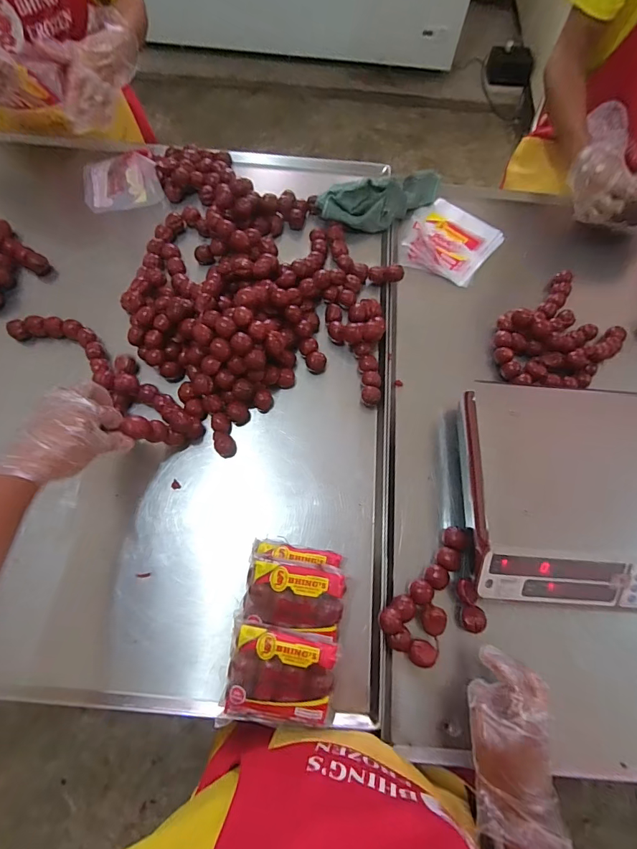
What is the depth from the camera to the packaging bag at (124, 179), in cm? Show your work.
Edge pixels: (84, 196), (158, 177)
Actual size parallel to the image plane ~ 17.1 cm
Apparent size = sqrt((158 - 84)**2 + (196 - 177)**2) = 76 px
Focal length ~ 400 px
Depth = focal length * actual size / apparent size = 400 * 17.1 / 76 = 90.0 cm
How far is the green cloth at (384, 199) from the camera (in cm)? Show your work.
Edge pixels: (315, 211), (438, 194)
Actual size parallel to the image plane ~ 26.6 cm
Apparent size = sqrt((438 - 315)**2 + (211 - 194)**2) = 124 px
Depth = focal length * actual size / apparent size = 400 * 26.6 / 124 = 85.8 cm
